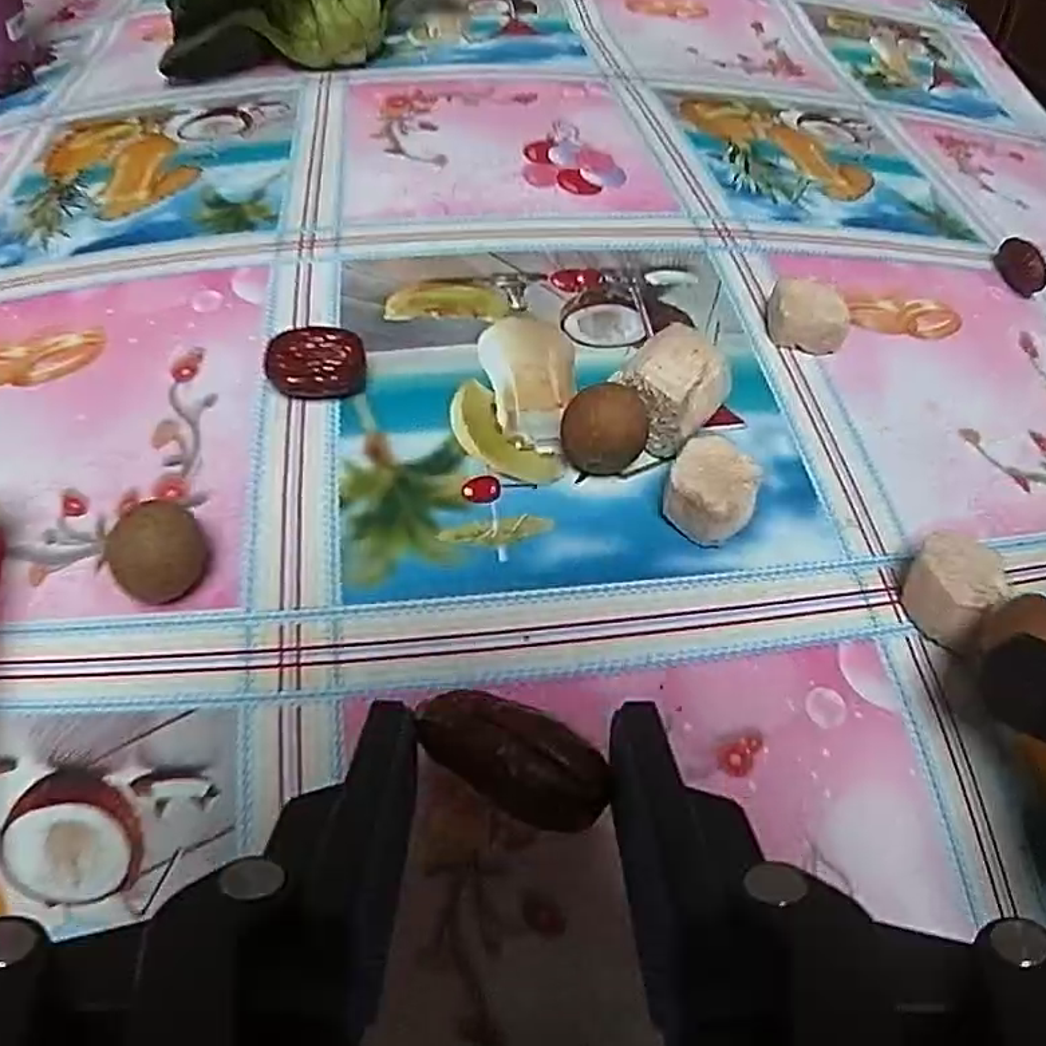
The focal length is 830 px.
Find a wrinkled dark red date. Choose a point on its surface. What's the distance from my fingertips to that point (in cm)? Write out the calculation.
Where the fingertips would meet: pixel (504, 737), depth ≈ 13.1 cm
Wrinkled dark red date: pixel (311, 362), depth ≈ 20.8 cm
Ahead = object depth - fingertip depth = 20.8 - 13.1 = 7.7 cm
Right of the fingertips ≈ -5.0 cm
Down from the fingertips ≈ -7.6 cm
Distance = √(ahead² + right² + down²) = √(7.7² + (-5.0)² + (-7.6)²) = 11.9 cm
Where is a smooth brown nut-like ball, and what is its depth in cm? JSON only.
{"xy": [154, 549], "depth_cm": 16.6}
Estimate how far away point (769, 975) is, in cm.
6.6
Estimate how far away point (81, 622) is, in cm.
17.1
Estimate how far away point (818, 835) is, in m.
0.152
